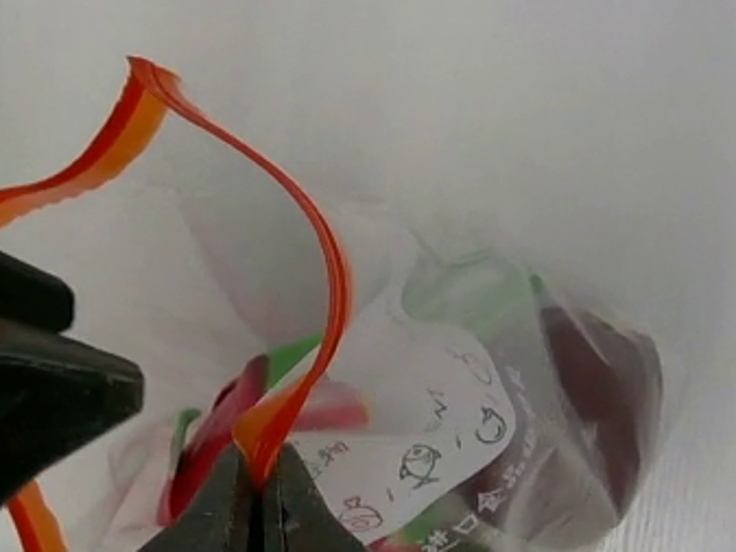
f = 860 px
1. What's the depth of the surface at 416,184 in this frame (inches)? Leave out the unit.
15.3
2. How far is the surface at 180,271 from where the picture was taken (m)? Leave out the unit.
0.388
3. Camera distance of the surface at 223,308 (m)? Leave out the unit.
0.384
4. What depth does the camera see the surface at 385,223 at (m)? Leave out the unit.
0.385
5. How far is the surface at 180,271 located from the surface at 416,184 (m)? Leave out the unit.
0.113
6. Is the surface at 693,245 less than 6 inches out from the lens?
no
